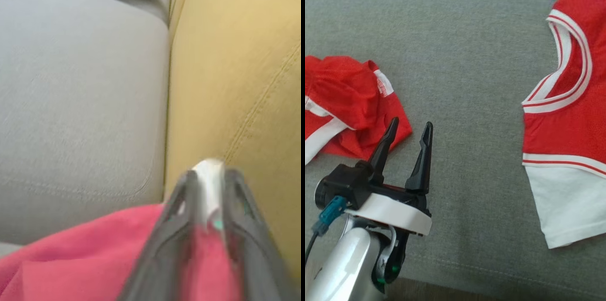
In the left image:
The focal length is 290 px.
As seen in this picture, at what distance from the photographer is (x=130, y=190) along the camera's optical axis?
18.09 inches

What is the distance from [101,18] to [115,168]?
0.689 meters

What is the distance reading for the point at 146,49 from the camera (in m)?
0.912

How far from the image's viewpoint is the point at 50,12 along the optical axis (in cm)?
88.2

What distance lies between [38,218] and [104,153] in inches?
5.15

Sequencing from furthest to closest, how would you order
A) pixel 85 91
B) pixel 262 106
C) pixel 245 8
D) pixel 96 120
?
pixel 85 91, pixel 96 120, pixel 245 8, pixel 262 106

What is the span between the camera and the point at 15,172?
0.423m

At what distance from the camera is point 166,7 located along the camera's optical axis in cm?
155.4

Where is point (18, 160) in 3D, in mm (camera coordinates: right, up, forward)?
(-176, -13, 431)

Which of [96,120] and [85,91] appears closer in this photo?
[96,120]

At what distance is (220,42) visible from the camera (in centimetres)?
40.8

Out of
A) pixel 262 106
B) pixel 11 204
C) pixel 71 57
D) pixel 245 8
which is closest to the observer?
pixel 262 106

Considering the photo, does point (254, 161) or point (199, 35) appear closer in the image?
point (254, 161)

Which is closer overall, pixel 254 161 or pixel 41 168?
pixel 254 161

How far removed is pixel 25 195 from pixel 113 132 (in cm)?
17.1

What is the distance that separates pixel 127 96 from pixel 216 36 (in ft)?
0.811

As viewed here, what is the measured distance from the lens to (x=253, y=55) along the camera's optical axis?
29.8 cm

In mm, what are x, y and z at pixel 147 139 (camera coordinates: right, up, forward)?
(-4, 20, 557)

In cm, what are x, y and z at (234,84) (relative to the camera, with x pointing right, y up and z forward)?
(9.3, 7.4, 31.4)

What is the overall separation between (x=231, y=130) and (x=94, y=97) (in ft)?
1.134

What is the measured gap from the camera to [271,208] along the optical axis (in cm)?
33.1

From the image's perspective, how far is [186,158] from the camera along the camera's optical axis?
417mm

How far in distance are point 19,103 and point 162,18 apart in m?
1.081
